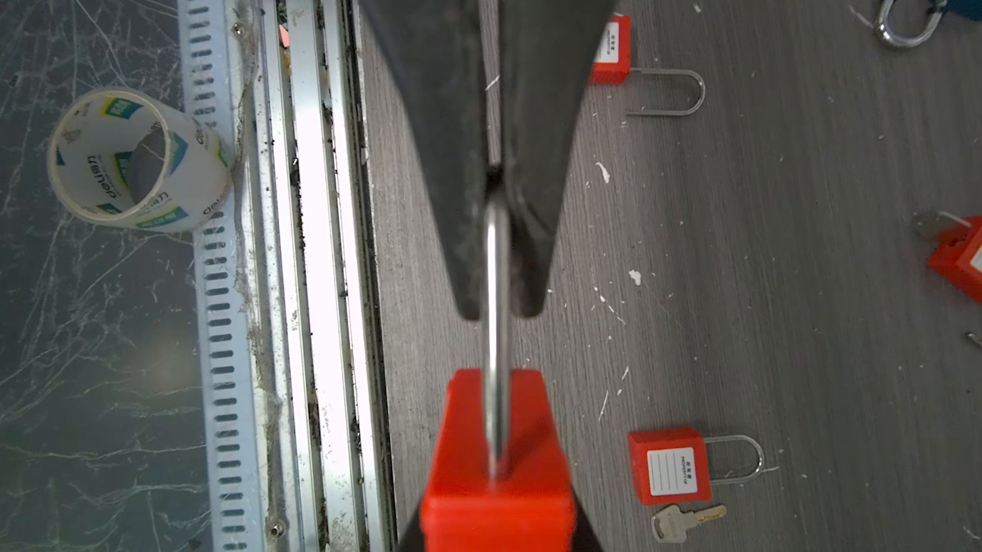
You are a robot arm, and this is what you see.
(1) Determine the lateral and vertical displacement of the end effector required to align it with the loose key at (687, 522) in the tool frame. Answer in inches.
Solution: right 5 in, down 8 in
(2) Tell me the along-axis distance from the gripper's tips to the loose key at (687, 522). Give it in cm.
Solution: 10 cm
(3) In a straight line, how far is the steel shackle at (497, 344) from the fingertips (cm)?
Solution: 5 cm
